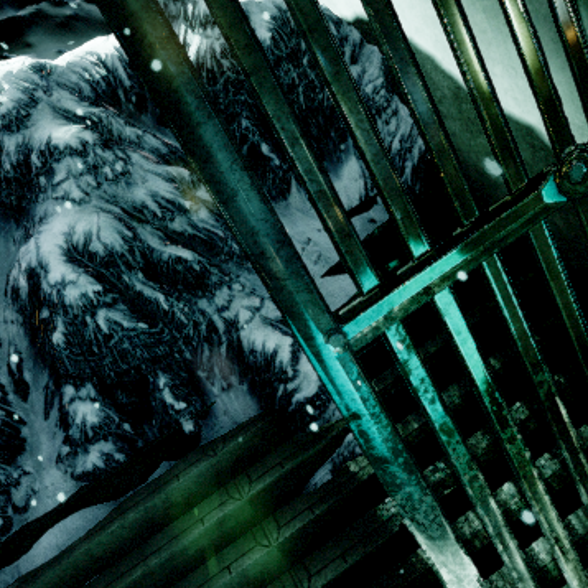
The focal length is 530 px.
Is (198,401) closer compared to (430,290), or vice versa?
(430,290)

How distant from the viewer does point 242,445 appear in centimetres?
240

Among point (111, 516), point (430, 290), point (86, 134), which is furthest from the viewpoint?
point (111, 516)

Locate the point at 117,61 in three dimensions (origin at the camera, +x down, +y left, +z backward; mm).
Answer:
(-1133, 861, -2411)

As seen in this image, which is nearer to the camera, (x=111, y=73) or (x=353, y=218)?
(x=111, y=73)

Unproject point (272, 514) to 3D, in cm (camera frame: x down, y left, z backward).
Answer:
(96, 11, -237)

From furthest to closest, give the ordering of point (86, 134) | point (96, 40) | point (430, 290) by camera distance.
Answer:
point (96, 40) > point (86, 134) > point (430, 290)

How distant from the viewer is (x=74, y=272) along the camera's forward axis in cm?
204

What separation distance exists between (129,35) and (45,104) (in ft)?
4.91

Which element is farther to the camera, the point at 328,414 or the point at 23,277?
the point at 328,414

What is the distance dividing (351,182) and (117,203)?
1252 mm

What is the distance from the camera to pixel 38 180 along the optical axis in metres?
2.19

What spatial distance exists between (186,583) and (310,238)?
1686mm

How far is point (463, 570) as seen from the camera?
65.9 inches

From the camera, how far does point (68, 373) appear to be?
2241 millimetres

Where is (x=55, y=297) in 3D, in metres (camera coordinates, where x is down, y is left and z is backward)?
(0.01, 0.99, -2.05)

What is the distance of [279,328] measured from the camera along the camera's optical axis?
2480 mm

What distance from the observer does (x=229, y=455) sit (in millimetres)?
2390

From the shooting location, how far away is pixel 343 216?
1.25 m

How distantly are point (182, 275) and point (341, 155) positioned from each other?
111cm

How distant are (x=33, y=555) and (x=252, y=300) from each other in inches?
60.3

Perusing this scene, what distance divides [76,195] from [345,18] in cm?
173

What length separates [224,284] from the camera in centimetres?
243
